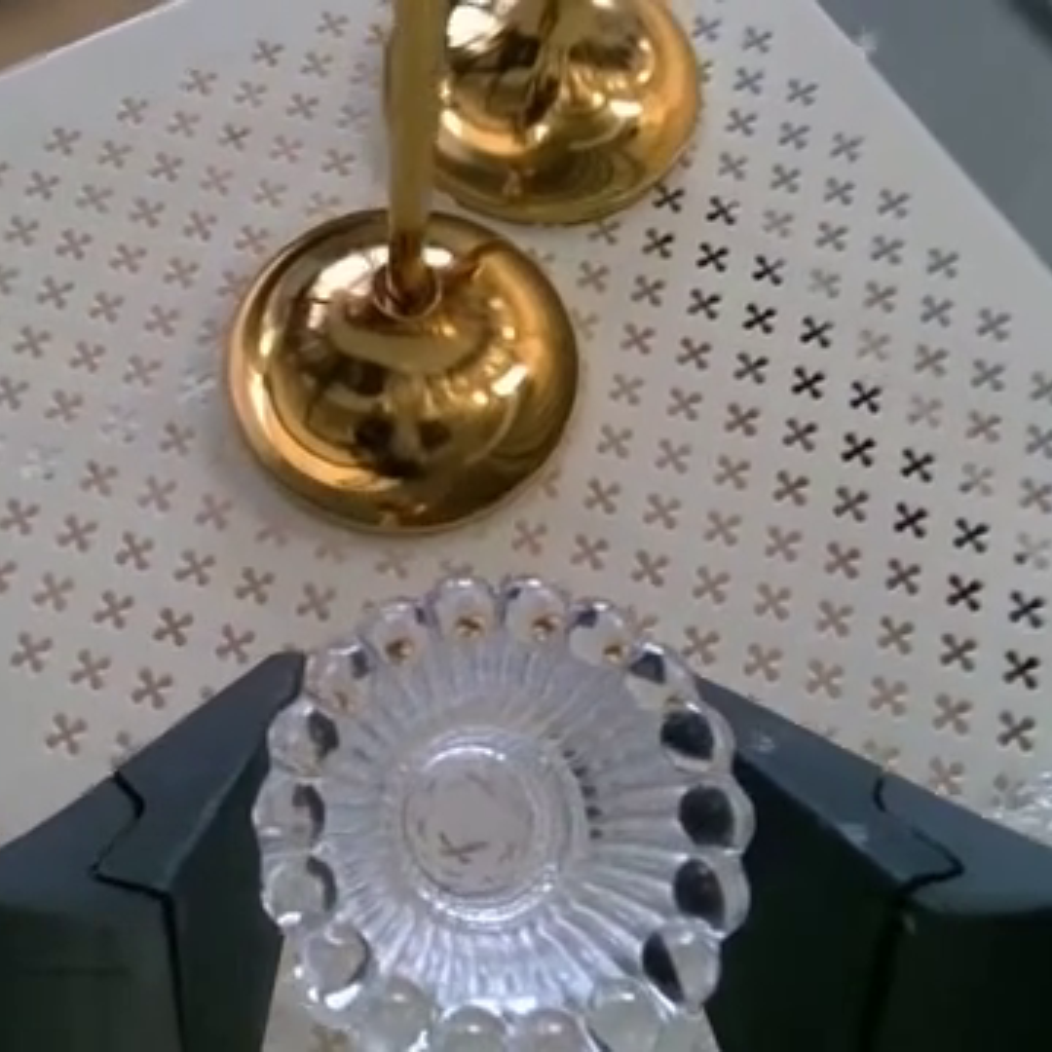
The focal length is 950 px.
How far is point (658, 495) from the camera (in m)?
0.17
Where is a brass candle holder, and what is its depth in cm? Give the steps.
Pixel: (404, 369)
Edge pixels: (229, 339), (498, 234)
Span in pixels = sqrt((498 - 229)^2 + (339 - 234)^2) = 289 px
Actual span: about 5.5 cm
Distance = focal length * actual span / span in pixels = 950 * 5.5 / 289 = 18.1 cm
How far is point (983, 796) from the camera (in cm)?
16.0
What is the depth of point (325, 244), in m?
0.18
